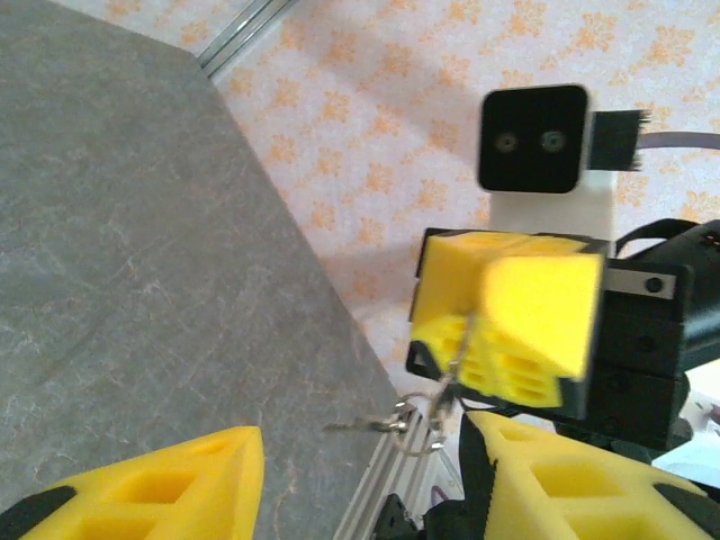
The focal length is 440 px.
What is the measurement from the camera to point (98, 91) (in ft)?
1.69

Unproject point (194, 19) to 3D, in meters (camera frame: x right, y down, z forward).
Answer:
(-0.254, -0.397, 0.693)

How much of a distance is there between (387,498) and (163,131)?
57.6 cm

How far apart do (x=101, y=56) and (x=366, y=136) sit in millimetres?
390

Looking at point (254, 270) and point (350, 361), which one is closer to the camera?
point (254, 270)

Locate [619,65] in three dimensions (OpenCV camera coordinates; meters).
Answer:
(0.364, -0.282, 0.602)

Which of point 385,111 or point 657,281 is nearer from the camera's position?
point 657,281

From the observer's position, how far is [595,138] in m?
0.17

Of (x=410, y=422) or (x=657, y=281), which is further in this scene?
(x=410, y=422)

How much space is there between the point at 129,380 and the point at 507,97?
0.36 metres

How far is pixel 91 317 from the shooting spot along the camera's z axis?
0.37 metres

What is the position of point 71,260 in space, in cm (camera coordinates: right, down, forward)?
(-24.8, -0.9, 38.4)

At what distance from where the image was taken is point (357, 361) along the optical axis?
71.1 cm

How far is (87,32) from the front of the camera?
55.0 cm

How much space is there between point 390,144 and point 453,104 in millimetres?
116

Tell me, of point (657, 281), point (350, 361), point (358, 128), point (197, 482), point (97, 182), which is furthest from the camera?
point (358, 128)

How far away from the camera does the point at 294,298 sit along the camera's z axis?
65.0cm

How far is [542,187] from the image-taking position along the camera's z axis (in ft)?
0.58

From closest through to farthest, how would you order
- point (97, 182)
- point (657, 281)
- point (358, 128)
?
point (657, 281) → point (97, 182) → point (358, 128)

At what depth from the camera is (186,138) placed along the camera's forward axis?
0.62 m

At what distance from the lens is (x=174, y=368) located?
41.8cm

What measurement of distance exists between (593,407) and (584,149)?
9.5 centimetres

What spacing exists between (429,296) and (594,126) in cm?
10.5
